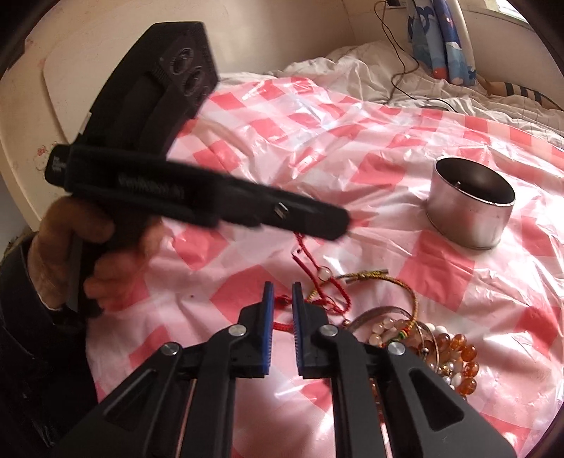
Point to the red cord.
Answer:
[317,274]

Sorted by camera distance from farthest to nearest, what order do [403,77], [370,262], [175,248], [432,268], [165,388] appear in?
[403,77] > [175,248] > [370,262] > [432,268] > [165,388]

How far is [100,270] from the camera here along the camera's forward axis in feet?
0.299

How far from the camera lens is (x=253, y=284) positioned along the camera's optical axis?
0.590ft

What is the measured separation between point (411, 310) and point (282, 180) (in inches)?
9.32

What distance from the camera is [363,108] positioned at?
1.454 feet

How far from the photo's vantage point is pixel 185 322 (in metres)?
0.165

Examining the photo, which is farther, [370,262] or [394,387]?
[370,262]

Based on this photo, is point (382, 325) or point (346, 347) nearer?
point (346, 347)

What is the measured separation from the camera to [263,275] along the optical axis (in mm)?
183

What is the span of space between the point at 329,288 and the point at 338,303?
0.014 metres

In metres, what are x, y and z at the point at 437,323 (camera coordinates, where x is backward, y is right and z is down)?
(-0.112, 0.105, 0.060)

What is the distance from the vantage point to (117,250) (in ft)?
0.314

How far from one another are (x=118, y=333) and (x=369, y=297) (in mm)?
231

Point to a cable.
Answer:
[403, 73]

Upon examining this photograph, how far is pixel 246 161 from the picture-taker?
0.304m

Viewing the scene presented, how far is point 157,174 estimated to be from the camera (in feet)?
0.189

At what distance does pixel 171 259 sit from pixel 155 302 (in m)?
0.057

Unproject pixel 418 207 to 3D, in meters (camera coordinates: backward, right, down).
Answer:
(-0.195, 0.142, -0.030)
